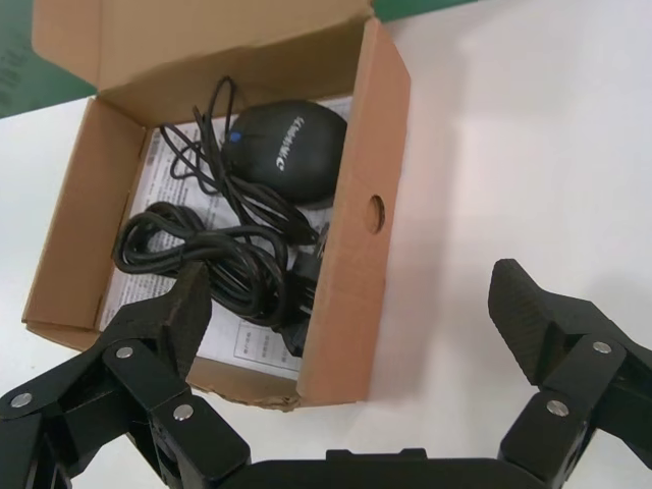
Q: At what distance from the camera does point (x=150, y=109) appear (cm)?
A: approximately 32.1cm
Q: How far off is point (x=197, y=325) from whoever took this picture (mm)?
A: approximately 134mm
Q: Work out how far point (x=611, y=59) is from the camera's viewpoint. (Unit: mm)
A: approximately 185mm
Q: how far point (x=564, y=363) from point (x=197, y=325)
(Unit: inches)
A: approximately 3.9in
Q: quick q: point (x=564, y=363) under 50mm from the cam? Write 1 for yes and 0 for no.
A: 0
